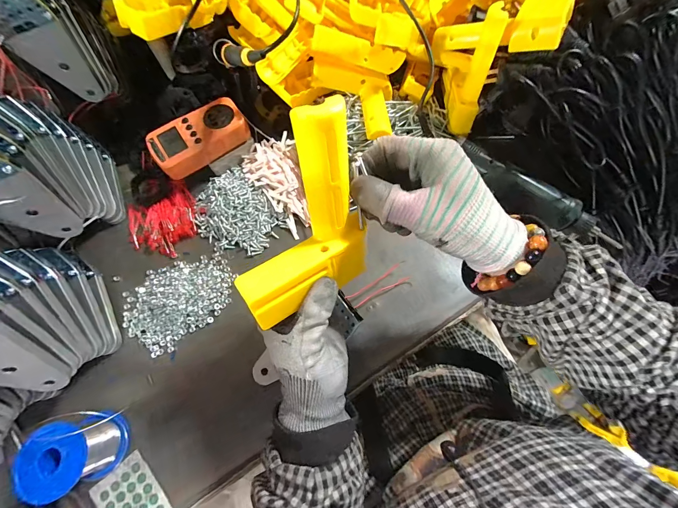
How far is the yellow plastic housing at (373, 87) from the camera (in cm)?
37.4
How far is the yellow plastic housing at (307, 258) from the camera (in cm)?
22.2
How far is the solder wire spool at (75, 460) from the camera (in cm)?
30.6
